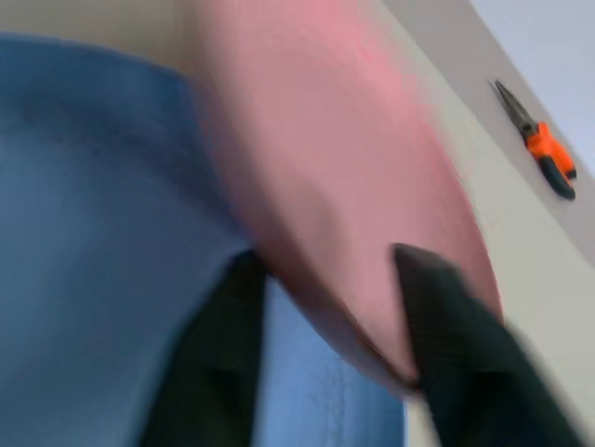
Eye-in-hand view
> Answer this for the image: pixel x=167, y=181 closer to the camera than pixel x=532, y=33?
yes
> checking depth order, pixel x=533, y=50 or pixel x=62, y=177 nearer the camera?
pixel x=62, y=177
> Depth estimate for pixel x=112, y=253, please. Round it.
approx. 4 inches
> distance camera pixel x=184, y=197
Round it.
approx. 5 inches
